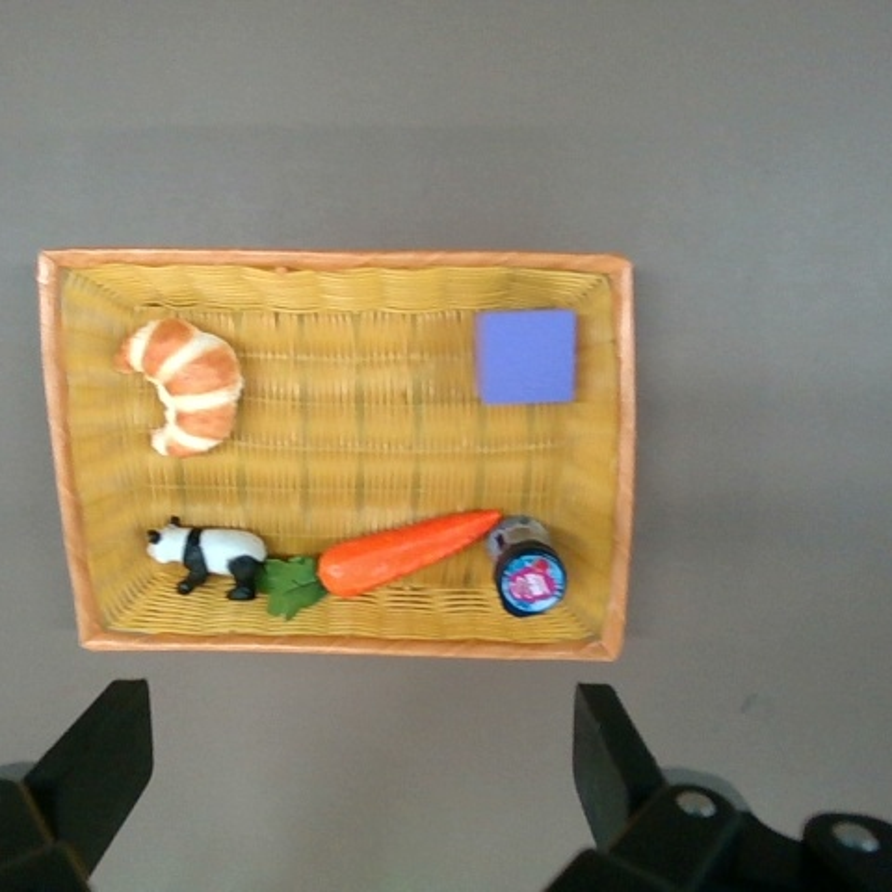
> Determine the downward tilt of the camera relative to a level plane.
Roughly 80°.
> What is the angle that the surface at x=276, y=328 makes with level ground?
Roughly 0°.
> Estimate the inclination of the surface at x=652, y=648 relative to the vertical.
Roughly 90°.
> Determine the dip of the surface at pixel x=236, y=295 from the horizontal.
Roughly 62°.
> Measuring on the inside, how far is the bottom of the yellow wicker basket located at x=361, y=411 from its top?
Roughly 2.5 inches.
